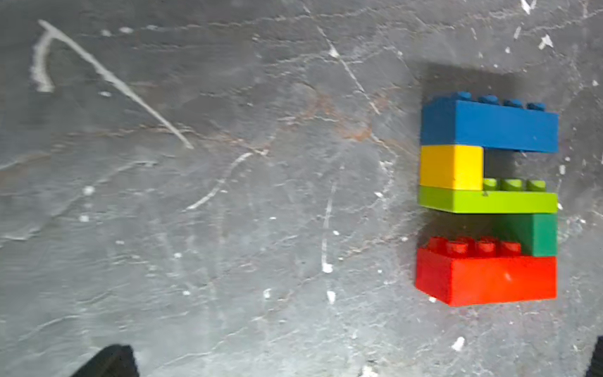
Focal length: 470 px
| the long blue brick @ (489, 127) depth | 212 mm. |
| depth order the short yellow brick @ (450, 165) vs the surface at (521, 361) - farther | The surface at (521, 361). |
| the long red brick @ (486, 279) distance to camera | 216 mm. |
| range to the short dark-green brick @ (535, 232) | 222 mm. |
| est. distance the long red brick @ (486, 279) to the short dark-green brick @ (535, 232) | 35 mm. |
